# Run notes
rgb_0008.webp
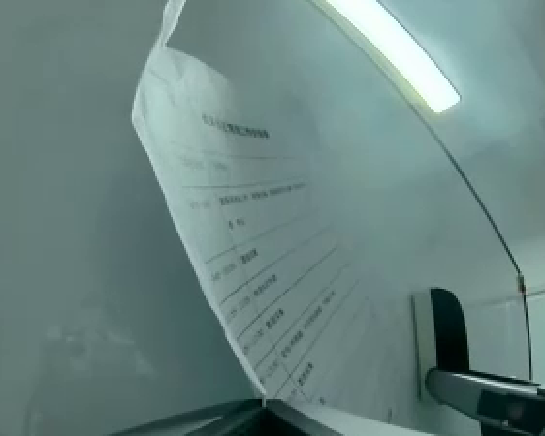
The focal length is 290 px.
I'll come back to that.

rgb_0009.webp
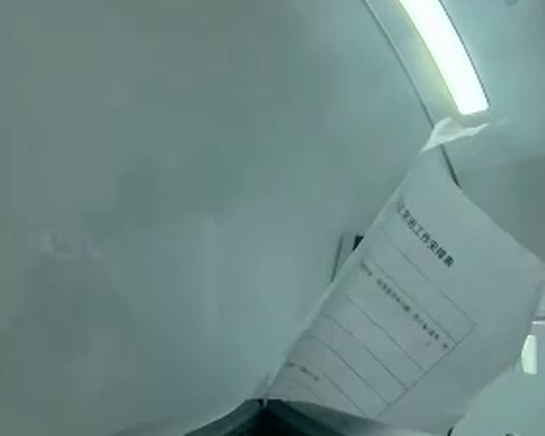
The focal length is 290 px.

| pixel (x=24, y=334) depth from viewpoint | 5.4 inches |
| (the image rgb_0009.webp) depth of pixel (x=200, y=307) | 8.5 inches |
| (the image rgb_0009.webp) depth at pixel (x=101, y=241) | 7.0 inches |
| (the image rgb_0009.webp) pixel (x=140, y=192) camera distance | 7.8 inches |
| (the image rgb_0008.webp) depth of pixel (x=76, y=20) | 5.5 inches |
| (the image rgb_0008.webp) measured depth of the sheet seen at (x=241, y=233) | 6.0 inches |
